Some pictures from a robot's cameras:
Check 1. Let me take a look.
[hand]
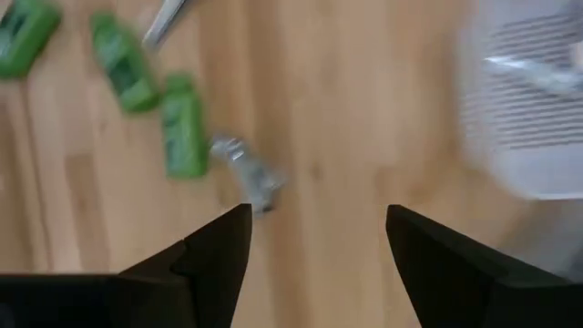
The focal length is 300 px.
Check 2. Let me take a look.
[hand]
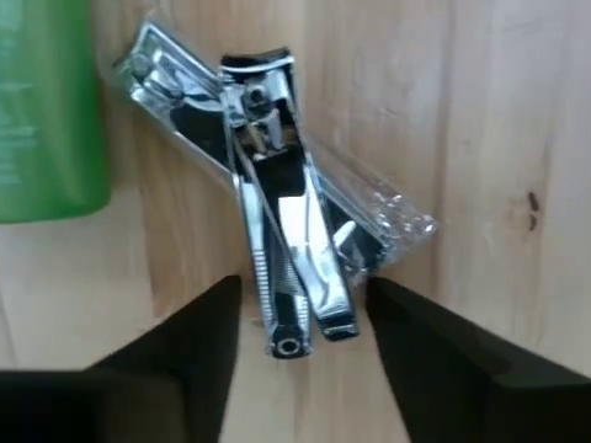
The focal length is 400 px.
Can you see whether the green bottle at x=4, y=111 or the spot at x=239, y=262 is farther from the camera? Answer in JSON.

{"result": "spot at x=239, y=262"}

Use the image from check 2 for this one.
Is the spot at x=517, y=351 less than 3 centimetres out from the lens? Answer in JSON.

{"result": false}

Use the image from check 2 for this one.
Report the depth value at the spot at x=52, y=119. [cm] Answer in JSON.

{"result_cm": 7.7}

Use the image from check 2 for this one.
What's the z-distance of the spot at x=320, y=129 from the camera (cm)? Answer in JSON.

{"result_cm": 10.0}

